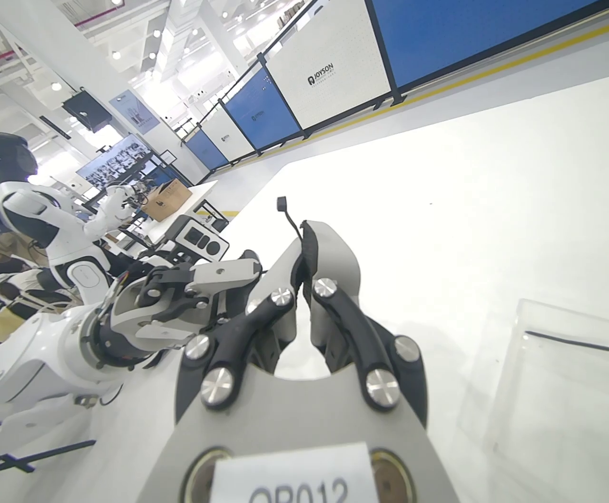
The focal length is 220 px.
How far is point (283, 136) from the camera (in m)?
3.086
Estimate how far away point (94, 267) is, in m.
1.307
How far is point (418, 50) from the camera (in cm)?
172.8
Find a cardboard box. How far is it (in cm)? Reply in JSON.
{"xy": [165, 199], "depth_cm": 152.1}
